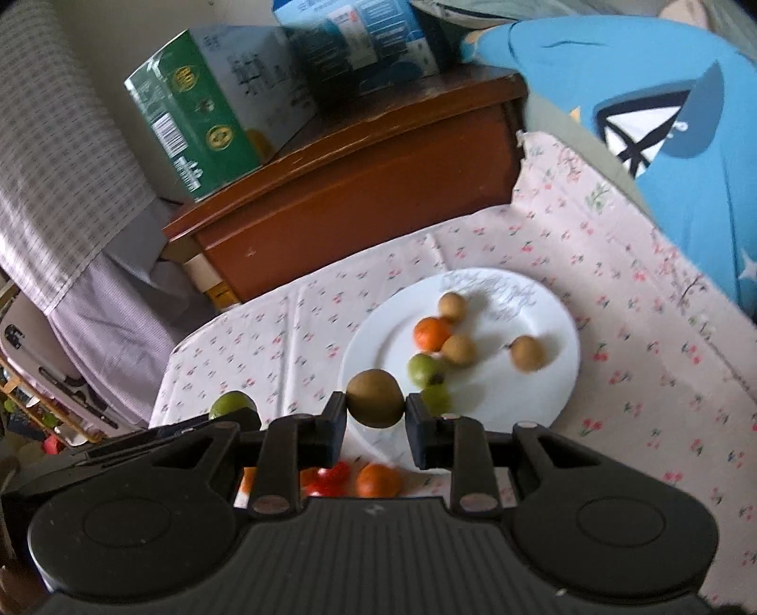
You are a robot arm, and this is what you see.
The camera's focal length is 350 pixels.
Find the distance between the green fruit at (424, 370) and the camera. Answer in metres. 0.263 m.
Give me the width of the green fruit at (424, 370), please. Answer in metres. 0.028 m wide.
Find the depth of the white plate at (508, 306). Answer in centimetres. Approximately 29.8 cm.
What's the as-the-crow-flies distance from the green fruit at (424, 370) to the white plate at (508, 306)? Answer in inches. Estimated: 4.0 in.
